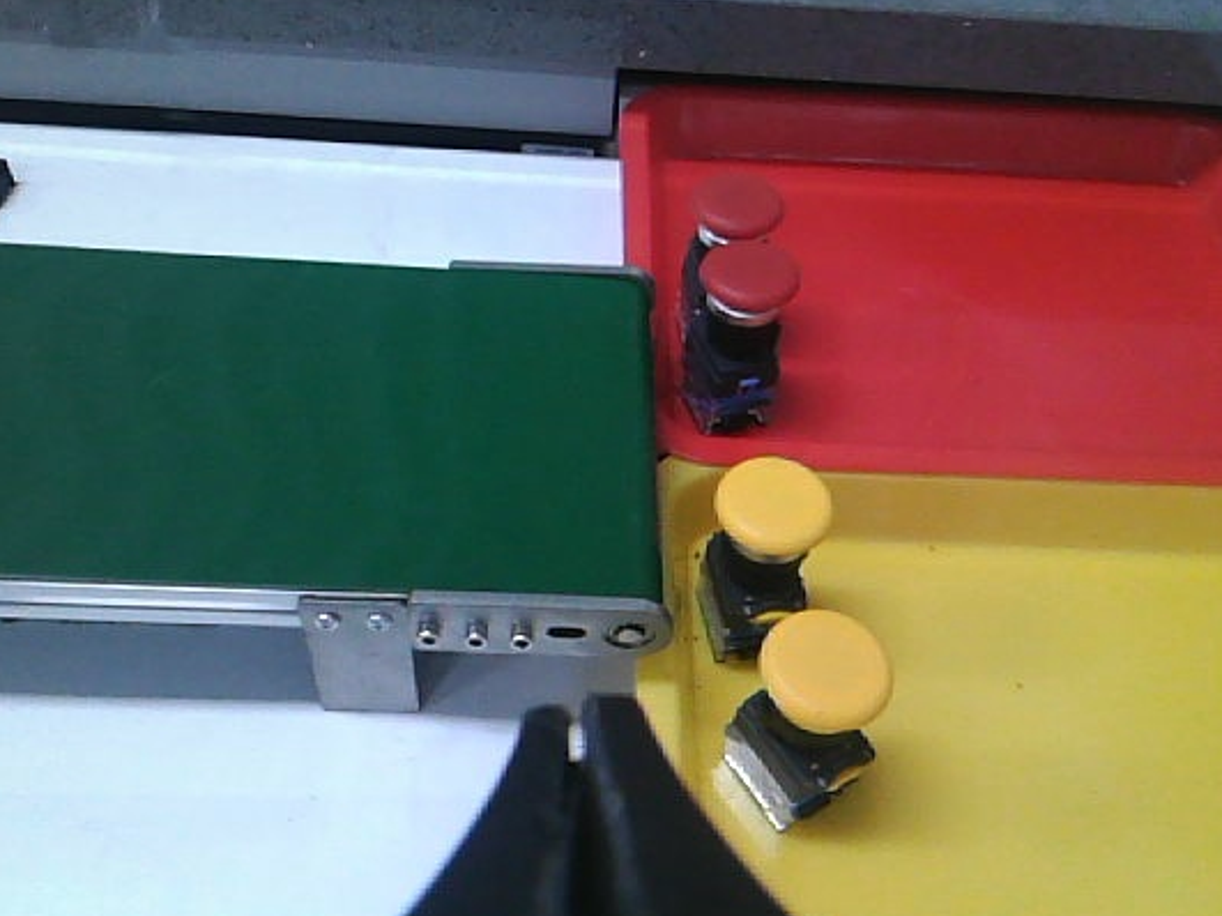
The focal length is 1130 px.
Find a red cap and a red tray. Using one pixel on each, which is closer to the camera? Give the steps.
Red cap: pixel (737, 208), depth: about 44.7 cm
Red tray: pixel (1050, 291), depth: about 53.8 cm
Depths: 44.7 < 53.8
Closer to the camera: red cap
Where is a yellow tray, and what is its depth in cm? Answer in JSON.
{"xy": [1066, 866], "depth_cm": 36.4}
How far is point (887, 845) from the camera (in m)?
0.365
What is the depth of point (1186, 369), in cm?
50.9
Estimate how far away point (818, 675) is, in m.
0.317
